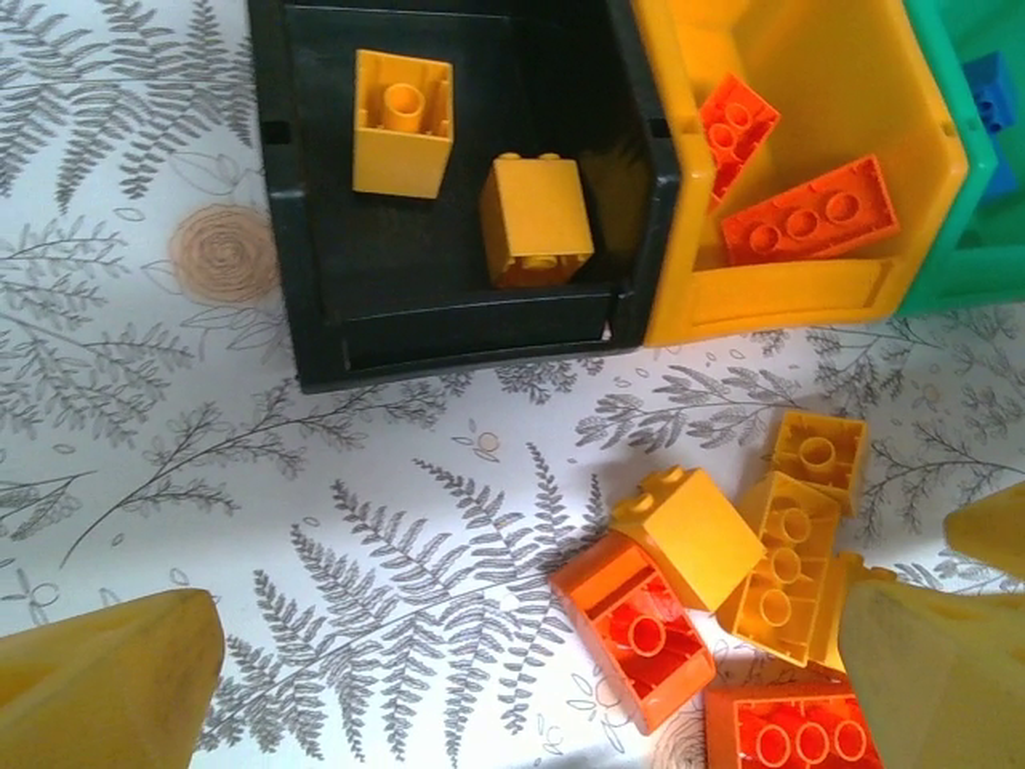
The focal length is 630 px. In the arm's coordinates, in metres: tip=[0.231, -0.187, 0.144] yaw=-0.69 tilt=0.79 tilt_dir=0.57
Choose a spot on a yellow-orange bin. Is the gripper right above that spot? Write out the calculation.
Yellow-orange bin: pixel (801, 297)
Where the gripper would land: (416, 590)
Gap right in the picture ≈ 0.140 m
Gap up in the picture ≈ 0.108 m
Picture right, in the arm's axes = (cos(yaw), sin(yaw)) = (cos(-0.69), sin(-0.69)) = (0.771, -0.637)
Picture up, in the arm's axes = (-sin(yaw), cos(yaw)) = (0.637, 0.771)
Move = gap right * picture right + gap up * picture up = 0.140 * (0.771, -0.637) + 0.108 * (0.637, 0.771) = (0.177, -0.006) m
Goal = tip + move = (0.231, -0.187) + (0.177, -0.006) = (0.408, -0.193) m
Length of the move = sqrt(0.177^2 + (-0.006)^2) = 0.177 m
Lined up (within 0.02 m)? 0.177 >= 0.02, so no
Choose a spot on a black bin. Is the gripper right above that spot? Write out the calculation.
Black bin: pixel (321, 321)
Where the gripper would land: (416, 590)
Gap right in the picture ≈ -0.037 m
Gap up in the picture ≈ 0.076 m
Picture right, in the arm's axes = (cos(yaw), sin(yaw)) = (cos(-0.69), sin(-0.69)) = (0.771, -0.637)
Picture up, in the arm's axes = (-sin(yaw), cos(yaw)) = (0.637, 0.771)
Move = gap right * picture right + gap up * picture up = -0.037 * (0.771, -0.637) + 0.076 * (0.637, 0.771) = (0.020, 0.082) m
Goal = tip + move = (0.231, -0.187) + (0.020, 0.082) = (0.251, -0.105) m
Length of the move = sqrt(0.020^2 + 0.082^2) = 0.084 m
Lined up (within 0.02 m)? 0.084 >= 0.02, so no
